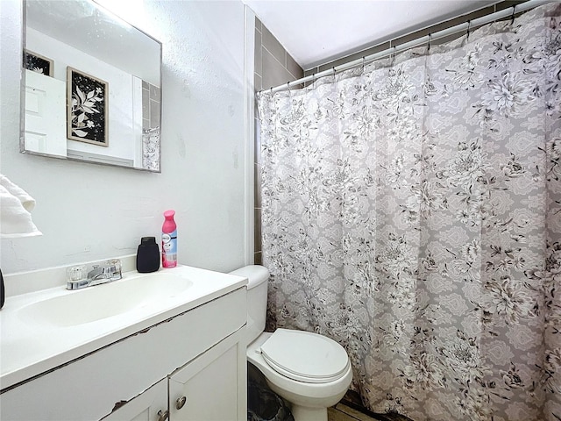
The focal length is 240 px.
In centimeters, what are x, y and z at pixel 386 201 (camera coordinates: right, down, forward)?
(54, -5, 122)

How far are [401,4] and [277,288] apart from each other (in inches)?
74.5

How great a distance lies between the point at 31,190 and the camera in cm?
66

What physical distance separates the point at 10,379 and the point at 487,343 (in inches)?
59.5

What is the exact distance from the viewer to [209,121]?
1217 millimetres

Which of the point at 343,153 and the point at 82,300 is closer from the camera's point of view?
the point at 82,300

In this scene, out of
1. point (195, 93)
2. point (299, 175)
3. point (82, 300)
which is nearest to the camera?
point (82, 300)

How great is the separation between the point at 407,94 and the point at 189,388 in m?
1.43

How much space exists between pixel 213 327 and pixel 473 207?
3.76ft

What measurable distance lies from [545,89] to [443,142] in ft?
1.20

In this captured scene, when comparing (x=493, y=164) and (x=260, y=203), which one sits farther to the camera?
(x=260, y=203)

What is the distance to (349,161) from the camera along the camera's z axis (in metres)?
1.29

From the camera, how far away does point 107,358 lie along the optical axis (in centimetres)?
44

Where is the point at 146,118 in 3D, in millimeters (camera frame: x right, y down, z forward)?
(-522, -358, 931)

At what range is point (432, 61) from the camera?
1111 millimetres

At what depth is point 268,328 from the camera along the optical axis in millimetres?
1602

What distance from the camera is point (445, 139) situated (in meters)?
1.09

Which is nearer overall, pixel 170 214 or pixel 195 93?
pixel 170 214

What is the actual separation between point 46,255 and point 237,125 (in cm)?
105

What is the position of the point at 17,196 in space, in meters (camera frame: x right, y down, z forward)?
(-0.48, -0.02, 0.43)

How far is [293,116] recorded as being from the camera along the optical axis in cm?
146

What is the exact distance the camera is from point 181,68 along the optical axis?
107 cm

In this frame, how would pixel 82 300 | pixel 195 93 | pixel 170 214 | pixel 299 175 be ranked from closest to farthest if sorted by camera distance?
pixel 82 300 < pixel 170 214 < pixel 195 93 < pixel 299 175
